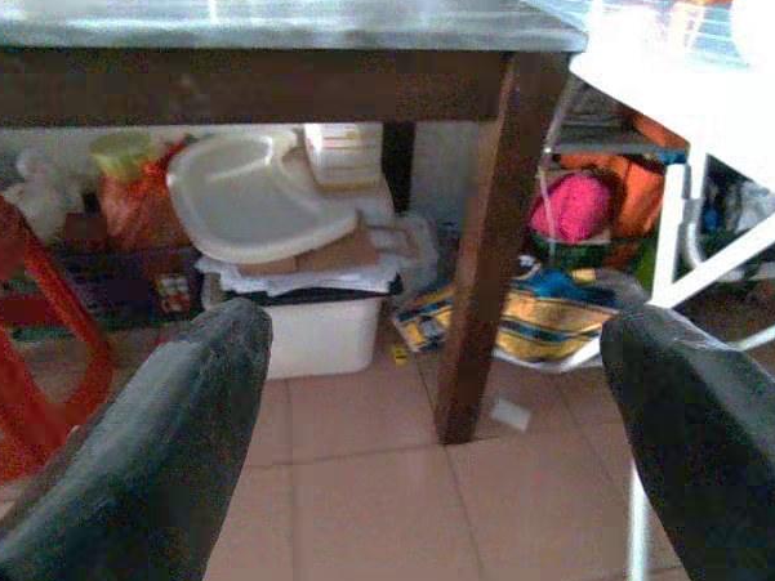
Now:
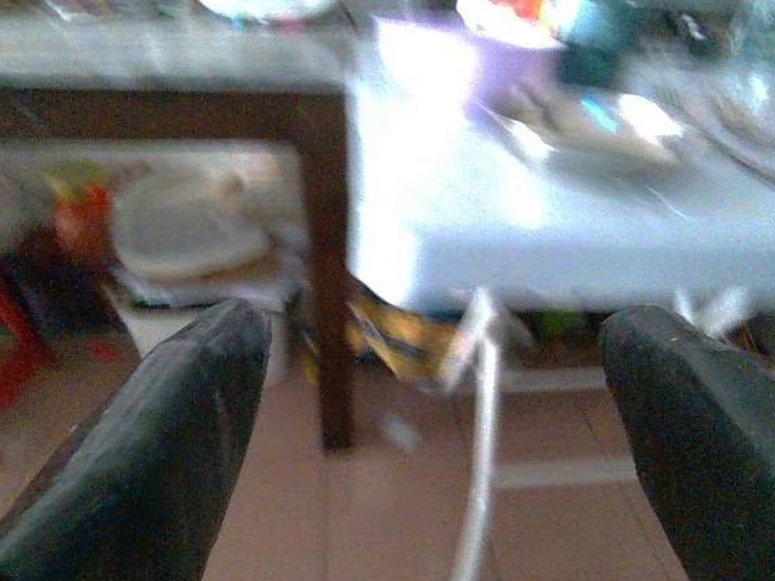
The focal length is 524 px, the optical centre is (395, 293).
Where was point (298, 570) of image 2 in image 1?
[445, 568]
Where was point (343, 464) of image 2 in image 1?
[459, 451]
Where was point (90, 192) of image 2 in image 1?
[142, 167]
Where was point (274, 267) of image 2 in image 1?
[367, 246]
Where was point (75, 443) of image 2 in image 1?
on the gripper
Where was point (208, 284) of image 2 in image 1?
[299, 268]
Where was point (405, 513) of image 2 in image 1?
[537, 498]
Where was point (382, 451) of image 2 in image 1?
[495, 432]
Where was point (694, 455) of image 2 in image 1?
on the gripper
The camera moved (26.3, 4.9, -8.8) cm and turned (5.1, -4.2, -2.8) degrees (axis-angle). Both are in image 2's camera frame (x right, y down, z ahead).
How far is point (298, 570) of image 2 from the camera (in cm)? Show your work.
Match in image 1: (445, 568)
Lens distortion: small
Without the rotation = (445, 568) rotated by (-5.1, 4.2, 2.8) degrees = (472, 637)
Parallax in x = 472 − 298 = 174 px
Pixels from centre = 472 − 395 = 77 px
Depth = (focal length × move right − pixels from centre × move ahead) ÷ parallax = (524 × 26.3 − 77 × (-8.8)) ÷ 174 = (13781.2 − (-677.6)) ÷ 174 = 14458.8 ÷ 174 = 83.1 cm
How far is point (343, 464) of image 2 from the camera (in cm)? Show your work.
Match in image 1: (459, 451)
Lens distortion: small
Without the rotation = (459, 451) rotated by (-5.1, 4.2, 2.8) degrees = (492, 510)
Parallax in x = 492 − 343 = 149 px
Pixels from centre = 492 − 395 = 97 px
Depth = (focal length × move right − pixels from centre × move ahead) ÷ parallax = (524 × 26.3 − 97 × (-8.8)) ÷ 149 = (13781.2 − (-853.6)) ÷ 149 = 14634.8 ÷ 149 = 98.2 cm
